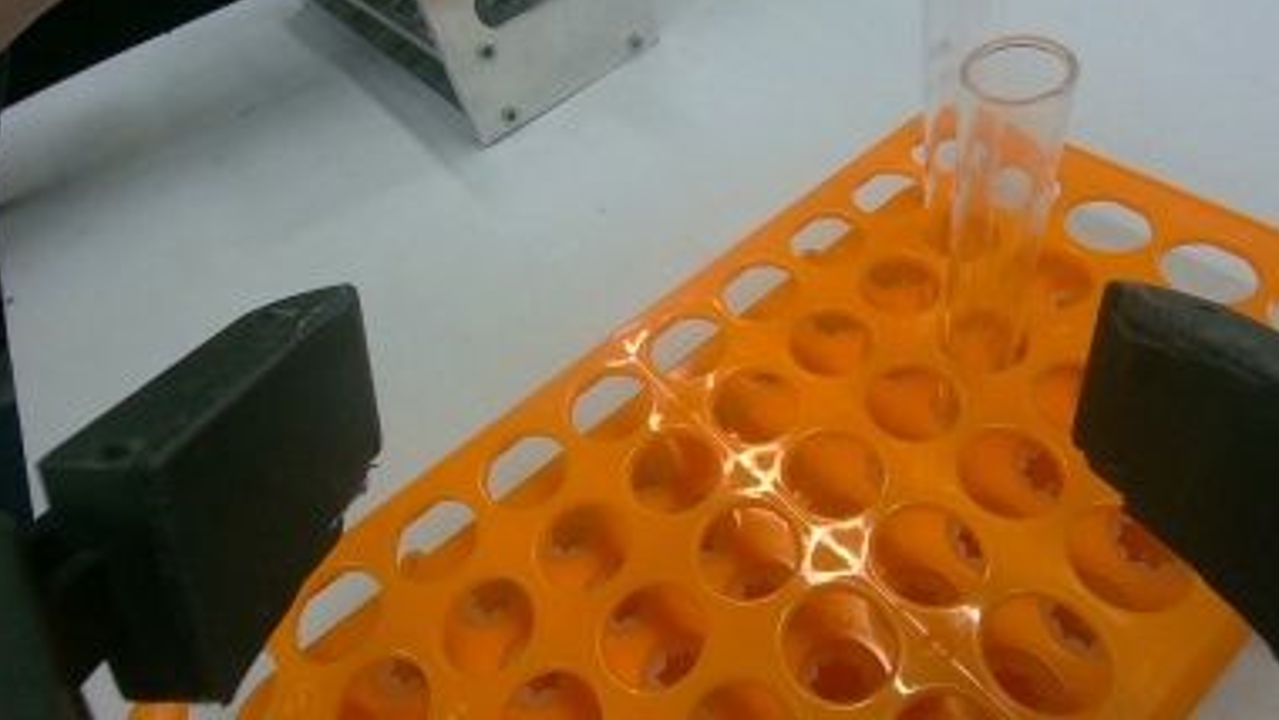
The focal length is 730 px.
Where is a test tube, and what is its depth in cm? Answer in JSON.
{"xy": [1021, 68], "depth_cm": 10.4}
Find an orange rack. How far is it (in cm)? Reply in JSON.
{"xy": [779, 526], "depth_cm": 13.8}
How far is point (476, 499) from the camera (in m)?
0.152
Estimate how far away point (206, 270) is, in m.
0.302
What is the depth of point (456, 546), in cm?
15.0
